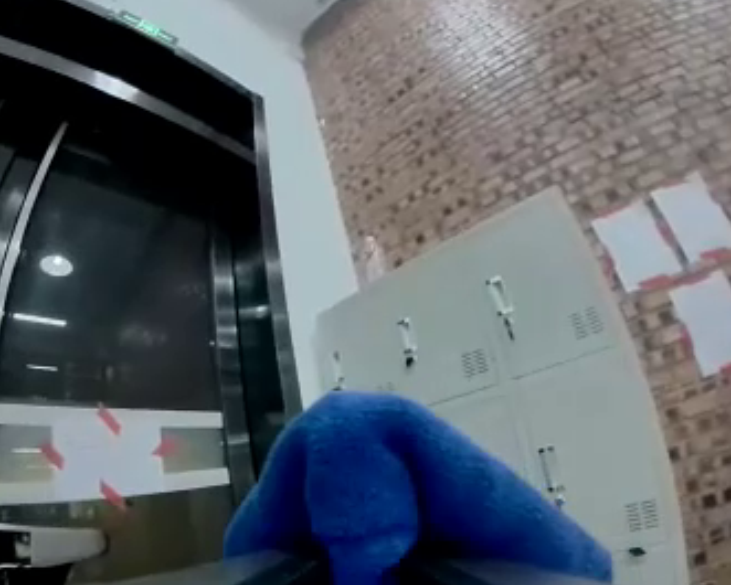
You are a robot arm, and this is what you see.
Question: Tell me the distance from the viewpoint to pixel (224, 389). (Unit: metres) A rough figure will do. Answer in a sentence.
Answer: It's 1.06 m away.

Question: Tell me the distance from the viewpoint to pixel (140, 190). (Unit: metres) A rough figure will do. Answer in a sentence.
Answer: It's 1.19 m away.

Question: Tell me the distance from the viewpoint to pixel (235, 486). (Unit: metres) A rough figure will do. Answer in a sentence.
Answer: It's 0.89 m away.

Question: Tell me the distance from the viewpoint to pixel (431, 296). (Unit: metres) A rough figure will do. Answer in a sentence.
Answer: It's 0.96 m away.

Question: Tell me the distance from the viewpoint to pixel (263, 440). (Unit: metres) A rough figure will do. Answer in a sentence.
Answer: It's 0.99 m away.

Question: Tell me the distance from the viewpoint to pixel (473, 261). (Unit: metres) A rough figure will do. Answer in a sentence.
Answer: It's 0.91 m away.

